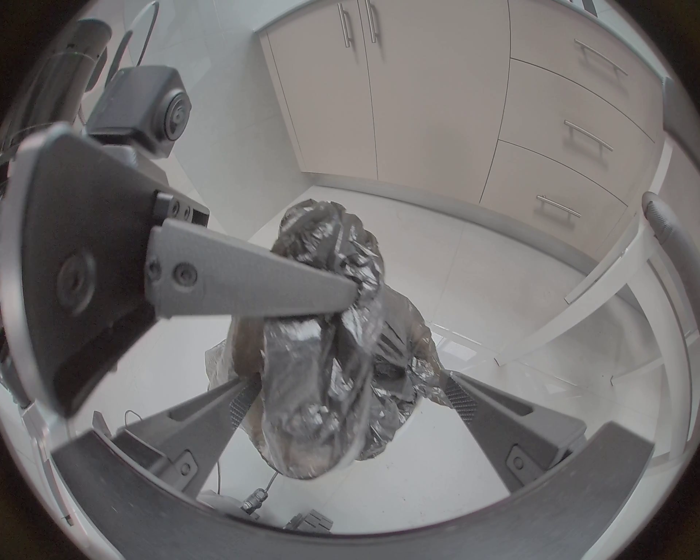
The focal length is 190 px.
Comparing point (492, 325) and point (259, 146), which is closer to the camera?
point (492, 325)

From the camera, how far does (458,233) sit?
0.610 m

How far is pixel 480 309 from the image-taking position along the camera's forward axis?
447 mm

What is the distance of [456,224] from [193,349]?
3.301ft

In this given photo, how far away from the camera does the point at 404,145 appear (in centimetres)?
50.8

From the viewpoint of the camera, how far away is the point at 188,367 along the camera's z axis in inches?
17.06

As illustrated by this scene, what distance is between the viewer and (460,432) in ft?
0.972

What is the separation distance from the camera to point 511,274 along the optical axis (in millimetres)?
486

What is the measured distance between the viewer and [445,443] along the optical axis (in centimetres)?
29.1

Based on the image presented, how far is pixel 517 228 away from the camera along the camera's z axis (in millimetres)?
529

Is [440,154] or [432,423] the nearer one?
[432,423]

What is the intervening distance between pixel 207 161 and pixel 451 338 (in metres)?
0.923

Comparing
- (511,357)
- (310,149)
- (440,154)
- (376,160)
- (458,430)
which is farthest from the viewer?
(310,149)

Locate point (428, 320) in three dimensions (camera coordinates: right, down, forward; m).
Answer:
(0.203, 0.102, 0.458)

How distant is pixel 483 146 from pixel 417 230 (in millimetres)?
344

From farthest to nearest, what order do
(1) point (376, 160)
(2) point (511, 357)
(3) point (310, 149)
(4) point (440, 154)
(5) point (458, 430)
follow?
1. (3) point (310, 149)
2. (1) point (376, 160)
3. (4) point (440, 154)
4. (2) point (511, 357)
5. (5) point (458, 430)

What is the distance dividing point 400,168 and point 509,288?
0.526 meters

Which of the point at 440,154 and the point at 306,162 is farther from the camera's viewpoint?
the point at 306,162

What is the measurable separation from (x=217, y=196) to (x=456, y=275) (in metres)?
0.856

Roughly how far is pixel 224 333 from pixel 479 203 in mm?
906

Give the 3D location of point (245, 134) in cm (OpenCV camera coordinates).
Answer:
(-39.4, -55.2, 54.4)

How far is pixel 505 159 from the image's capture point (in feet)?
1.204

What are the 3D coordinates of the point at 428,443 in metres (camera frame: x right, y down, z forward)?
(0.163, 0.335, 0.298)
